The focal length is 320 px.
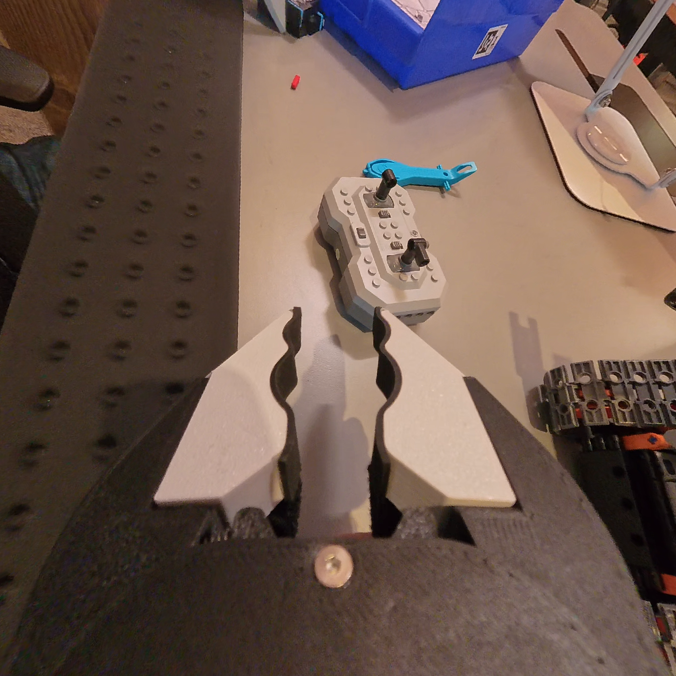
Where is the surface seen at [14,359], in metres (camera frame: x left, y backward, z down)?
(0.135, -0.135, 0.009)

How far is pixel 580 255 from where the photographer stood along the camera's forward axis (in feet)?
1.010

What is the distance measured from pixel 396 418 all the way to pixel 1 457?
0.149m

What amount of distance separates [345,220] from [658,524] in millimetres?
235

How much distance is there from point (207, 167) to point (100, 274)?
9.6 centimetres

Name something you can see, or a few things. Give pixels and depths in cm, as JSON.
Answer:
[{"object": "grey studded remote controller", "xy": [378, 249], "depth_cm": 19.2}, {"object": "tracked model", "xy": [629, 395], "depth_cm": 18.0}]

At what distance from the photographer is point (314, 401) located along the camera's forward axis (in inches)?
7.18

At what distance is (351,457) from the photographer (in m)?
0.175

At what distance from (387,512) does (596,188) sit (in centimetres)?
41.5

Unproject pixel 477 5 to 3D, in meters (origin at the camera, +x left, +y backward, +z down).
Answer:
(-0.130, -0.307, -0.309)

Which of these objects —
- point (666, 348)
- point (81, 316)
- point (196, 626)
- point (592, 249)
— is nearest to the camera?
point (196, 626)

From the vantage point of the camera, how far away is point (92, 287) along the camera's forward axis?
6.16 inches

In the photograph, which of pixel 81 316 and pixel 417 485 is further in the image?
pixel 81 316

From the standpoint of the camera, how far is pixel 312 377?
0.617ft

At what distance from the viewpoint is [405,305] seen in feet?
0.616

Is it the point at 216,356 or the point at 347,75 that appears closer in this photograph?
the point at 216,356

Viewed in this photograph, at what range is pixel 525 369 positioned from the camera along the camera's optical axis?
23.2 centimetres

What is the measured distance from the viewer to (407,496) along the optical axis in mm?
70
